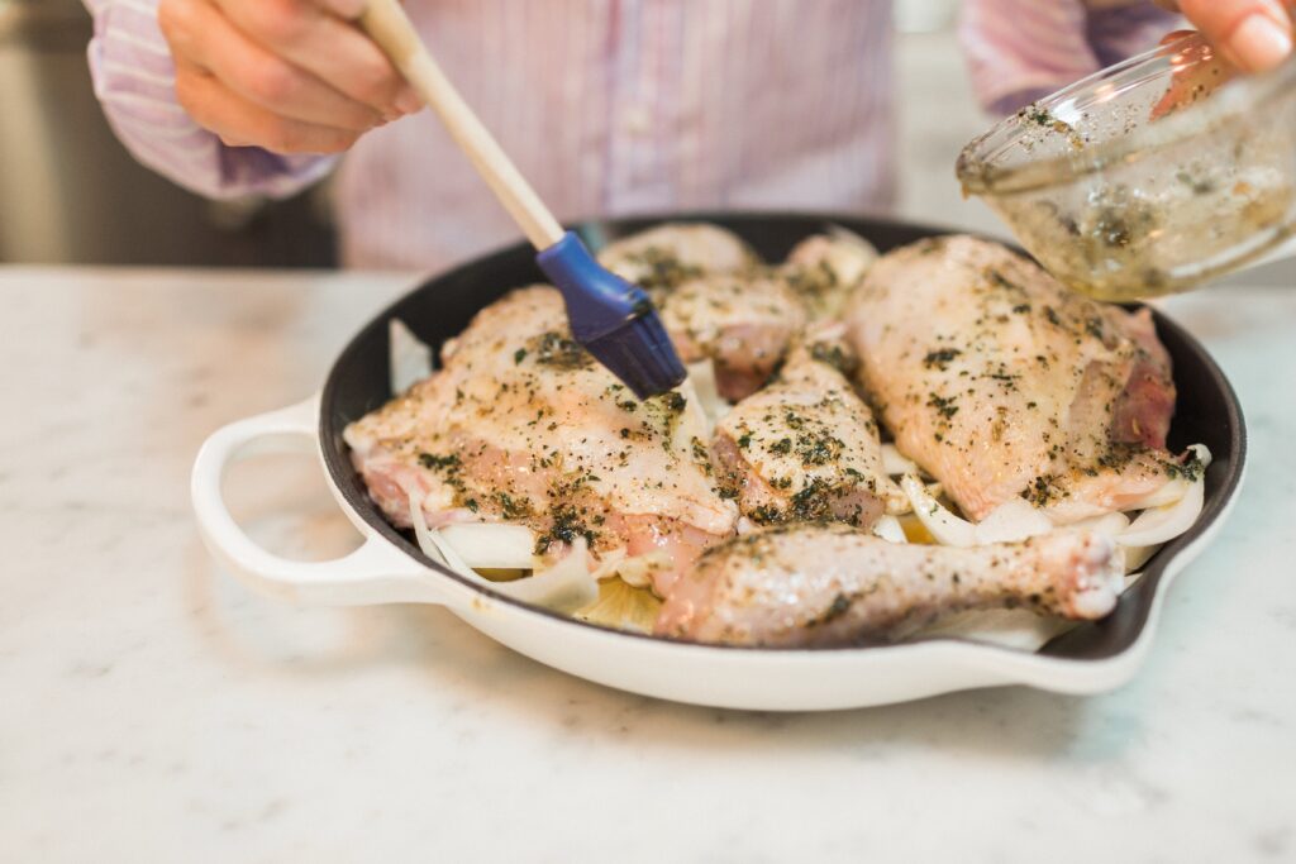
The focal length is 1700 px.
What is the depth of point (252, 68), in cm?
47.8
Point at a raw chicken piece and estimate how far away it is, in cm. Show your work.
Location: (880, 587)
Opposite edges: (666, 598), (1121, 572)
Apparent size = √((1121 − 666)² + (598 − 572)²) = 456 px
Actual size ≈ 11.9 cm
Distance from the camera = focal length × actual size / apparent size = 1700 × 11.9 / 456 = 44.4 cm
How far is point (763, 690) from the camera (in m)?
0.43
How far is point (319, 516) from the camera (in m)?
0.56
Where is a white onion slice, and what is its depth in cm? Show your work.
Location: (528, 588)
Opposite edges: (415, 536), (598, 595)
Apparent size = √((598 − 415)² + (595 − 536)²) = 192 px
Actual size ≈ 5.4 cm
Distance from the camera = focal length × actual size / apparent size = 1700 × 5.4 / 192 = 47.8 cm
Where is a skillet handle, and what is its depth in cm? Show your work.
Location: (284, 573)
Opposite edges: (204, 445), (447, 601)
Apparent size = √((447 − 204)² + (601 − 445)²) = 289 px
Actual size ≈ 7.8 cm
Distance from the camera = focal length × actual size / apparent size = 1700 × 7.8 / 289 = 45.9 cm
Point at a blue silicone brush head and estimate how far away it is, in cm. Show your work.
Location: (613, 319)
Opposite edges: (552, 246), (670, 388)
Apparent size = √((670 − 552)² + (388 − 246)²) = 185 px
Actual size ≈ 5.3 cm
Distance from the camera = focal length × actual size / apparent size = 1700 × 5.3 / 185 = 48.7 cm
